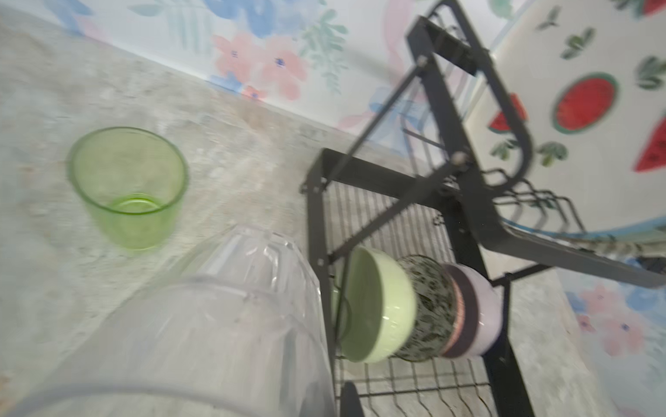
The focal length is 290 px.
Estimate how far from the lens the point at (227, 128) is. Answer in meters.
Around 0.428 m.
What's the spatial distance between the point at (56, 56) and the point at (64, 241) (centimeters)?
Around 23.3 cm.
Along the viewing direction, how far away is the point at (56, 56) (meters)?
Around 0.358 m.
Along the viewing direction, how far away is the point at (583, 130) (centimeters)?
Around 21.8 cm.
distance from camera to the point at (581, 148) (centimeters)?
Around 21.5 cm.
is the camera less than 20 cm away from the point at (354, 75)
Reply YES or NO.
NO.
